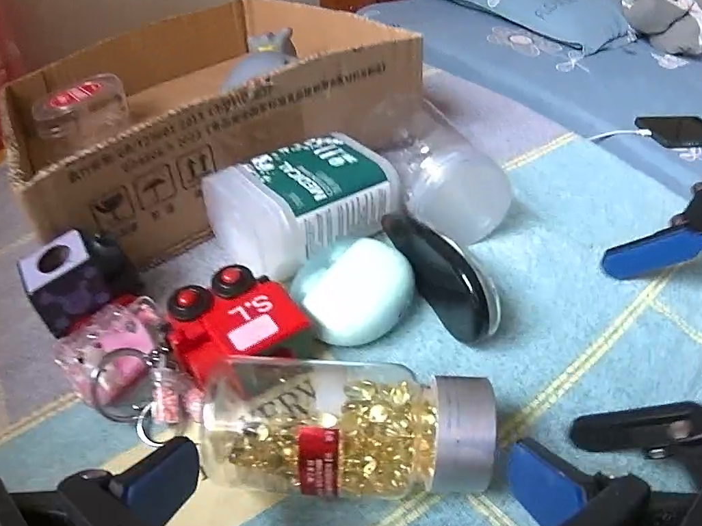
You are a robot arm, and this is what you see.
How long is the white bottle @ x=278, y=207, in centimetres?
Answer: 9.8 centimetres or so.
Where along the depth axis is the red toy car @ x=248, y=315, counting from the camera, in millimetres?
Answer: Its depth is about 198 millimetres.
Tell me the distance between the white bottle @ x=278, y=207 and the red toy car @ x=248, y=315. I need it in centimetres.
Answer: The distance is about 5.4 centimetres.
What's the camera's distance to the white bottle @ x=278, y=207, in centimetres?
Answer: The depth is 22.1 centimetres.
